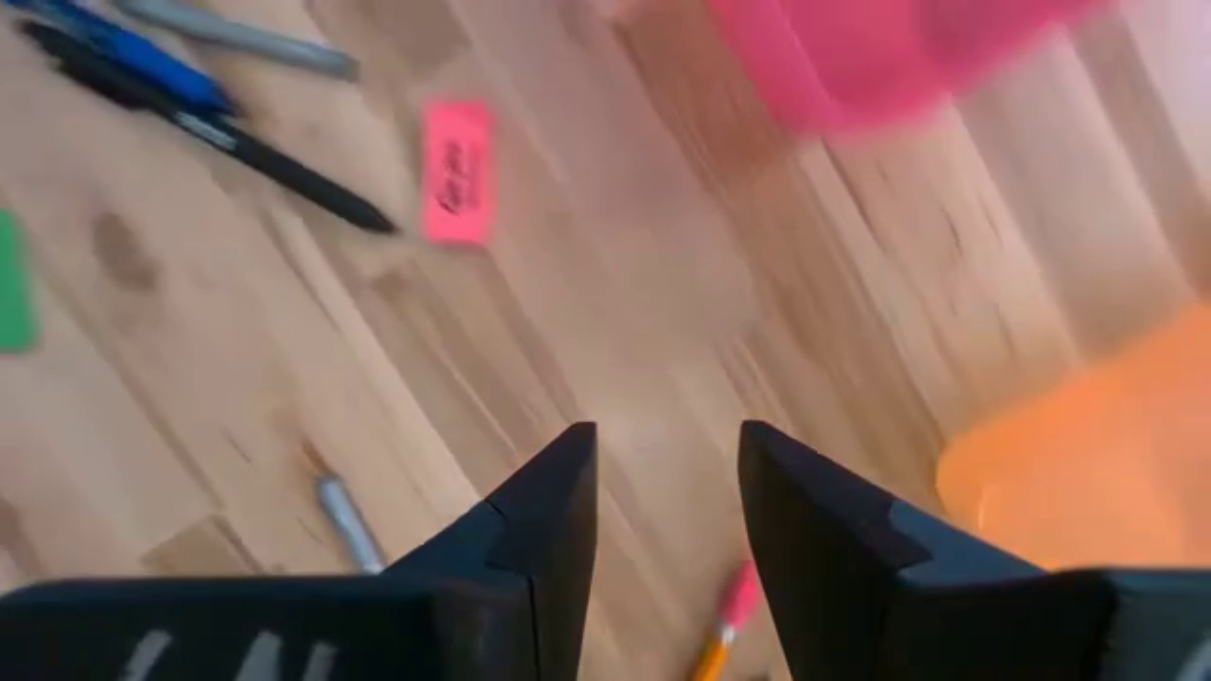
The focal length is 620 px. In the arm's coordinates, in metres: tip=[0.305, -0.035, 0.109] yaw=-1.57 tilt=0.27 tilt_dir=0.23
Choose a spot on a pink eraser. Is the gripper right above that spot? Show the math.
Pink eraser: at (460, 173)
Where the gripper would land: (666, 359)
Offset right in the image ≈ -0.074 m
Offset up in the image ≈ 0.068 m
Image right, in the arm's axes = (cos(yaw), sin(yaw)) = (cos(-1.57), sin(-1.57)) = (0.001, -1.000)
Image up, in the arm's axes = (-sin(yaw), cos(yaw)) = (1.000, 0.001)
Move = offset right · image right + offset up · image up = -0.074 · (0.001, -1.000) + 0.068 · (1.000, 0.001) = (0.068, 0.074) m
New position = tip + move = (0.305, -0.035) + (0.068, 0.074) = (0.373, 0.039) m
Length of the move = √(0.068² + 0.074²) = 0.100 m
Lined up (within 0.02 m)? 0.100 ≥ 0.02, so no
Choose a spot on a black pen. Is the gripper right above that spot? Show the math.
Black pen: at (86, 67)
Where the gripper would land: (666, 359)
Offset right in the image ≈ -0.204 m
Offset up in the image ≈ 0.104 m
Image right, in the arm's axes = (cos(yaw), sin(yaw)) = (cos(-1.57), sin(-1.57)) = (0.001, -1.000)
Image up, in the arm's axes = (-sin(yaw), cos(yaw)) = (1.000, 0.001)
Move = offset right · image right + offset up · image up = -0.204 · (0.001, -1.000) + 0.104 · (1.000, 0.001) = (0.104, 0.204) m
New position = tip + move = (0.305, -0.035) + (0.104, 0.204) = (0.409, 0.169) m
Length of the move = √(0.104² + 0.204²) = 0.229 m
Lined up (within 0.02 m)? 0.229 ≥ 0.02, so no
